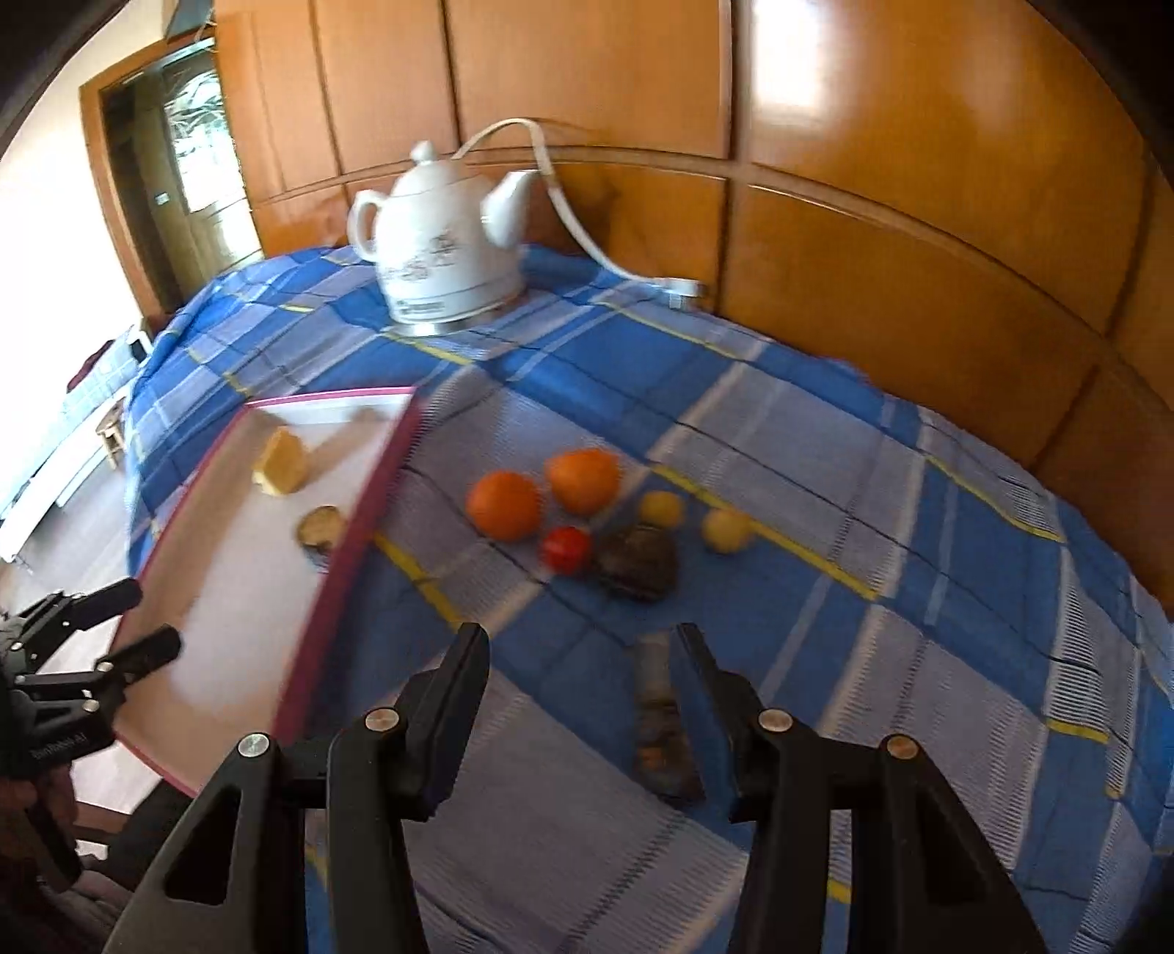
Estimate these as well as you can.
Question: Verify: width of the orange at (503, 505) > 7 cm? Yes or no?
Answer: no

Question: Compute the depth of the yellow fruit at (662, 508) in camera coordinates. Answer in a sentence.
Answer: The estimated depth of the yellow fruit at (662, 508) from the camera is 25.0 cm.

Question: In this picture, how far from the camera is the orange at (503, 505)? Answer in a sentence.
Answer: The distance from the camera to the orange at (503, 505) is 23.7 cm.

